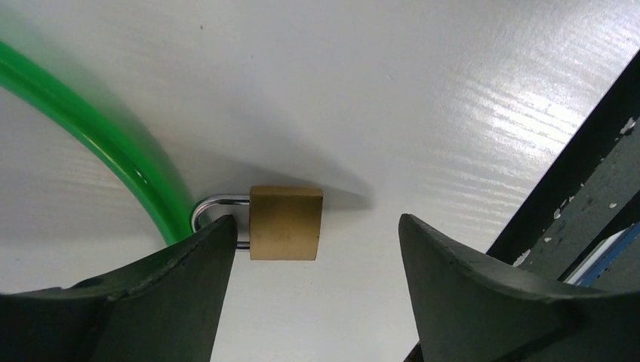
(1) Distance of the small brass padlock @ (285, 207) from the gripper fingertips?
Solution: 1.6 cm.
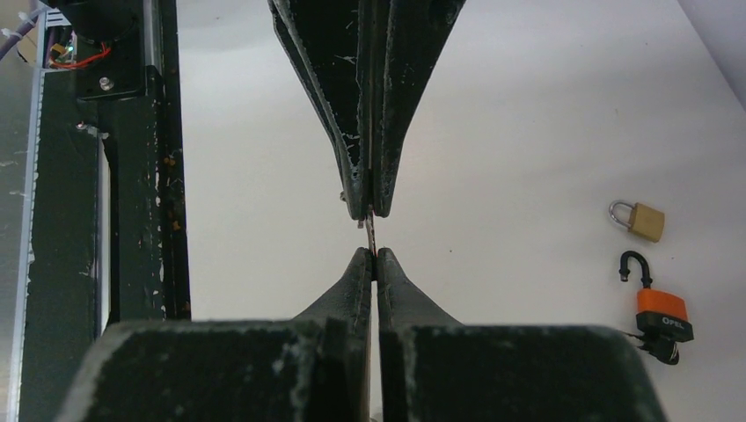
(2) Distance of the brass padlock @ (646, 223) from the gripper fingertips?
Solution: 39.7 cm.
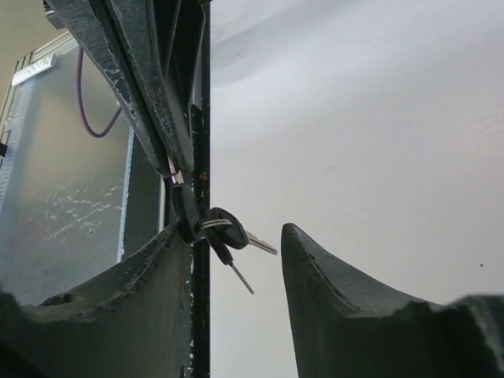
(3) Distance of the key blade @ (238, 274) from the gripper fingertips?
Solution: 27.4 cm.
